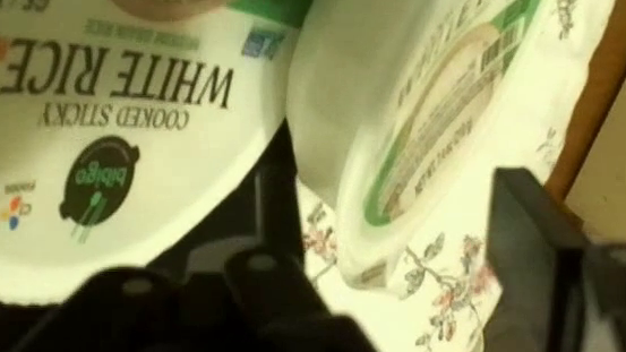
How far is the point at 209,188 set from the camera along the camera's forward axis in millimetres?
227

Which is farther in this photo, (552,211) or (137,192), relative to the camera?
(137,192)

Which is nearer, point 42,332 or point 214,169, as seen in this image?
point 42,332

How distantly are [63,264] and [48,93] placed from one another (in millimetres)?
47

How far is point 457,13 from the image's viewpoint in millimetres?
216

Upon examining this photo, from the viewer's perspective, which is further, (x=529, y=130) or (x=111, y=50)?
(x=529, y=130)

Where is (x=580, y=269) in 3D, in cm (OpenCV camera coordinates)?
(4.1, 1.4, 13.2)

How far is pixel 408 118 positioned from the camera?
226 millimetres

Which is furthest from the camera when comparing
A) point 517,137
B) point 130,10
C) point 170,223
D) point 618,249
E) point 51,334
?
point 517,137

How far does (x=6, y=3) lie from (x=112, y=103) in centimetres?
4.2

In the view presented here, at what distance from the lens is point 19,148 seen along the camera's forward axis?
0.545 feet

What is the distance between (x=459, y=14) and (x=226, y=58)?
0.203 feet

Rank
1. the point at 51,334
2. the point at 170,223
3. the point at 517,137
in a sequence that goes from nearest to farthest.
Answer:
1. the point at 51,334
2. the point at 170,223
3. the point at 517,137

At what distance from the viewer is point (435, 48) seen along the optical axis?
0.214 meters

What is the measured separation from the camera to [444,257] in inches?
14.47

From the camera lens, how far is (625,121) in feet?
5.246

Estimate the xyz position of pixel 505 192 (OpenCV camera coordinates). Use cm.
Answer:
(3.6, 0.3, 16.3)

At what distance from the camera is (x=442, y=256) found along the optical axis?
0.366 m

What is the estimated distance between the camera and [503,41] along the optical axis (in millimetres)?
271

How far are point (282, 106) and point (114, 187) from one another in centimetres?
5.8

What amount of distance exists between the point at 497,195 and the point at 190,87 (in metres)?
0.078

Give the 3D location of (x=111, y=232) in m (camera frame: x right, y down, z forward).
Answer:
(-0.050, 0.014, 0.203)

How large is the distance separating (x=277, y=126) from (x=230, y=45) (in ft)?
0.132
